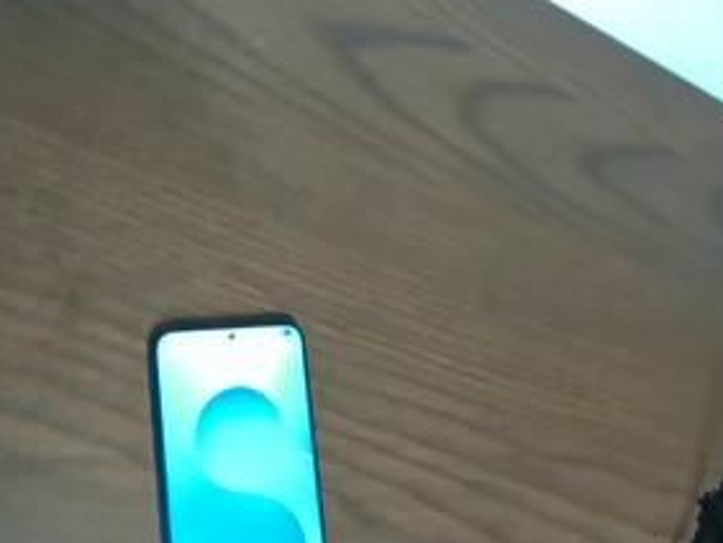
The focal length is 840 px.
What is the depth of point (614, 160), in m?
0.563
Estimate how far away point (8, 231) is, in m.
0.345
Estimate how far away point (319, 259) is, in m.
0.422
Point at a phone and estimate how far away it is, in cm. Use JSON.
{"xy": [239, 482], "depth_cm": 36.5}
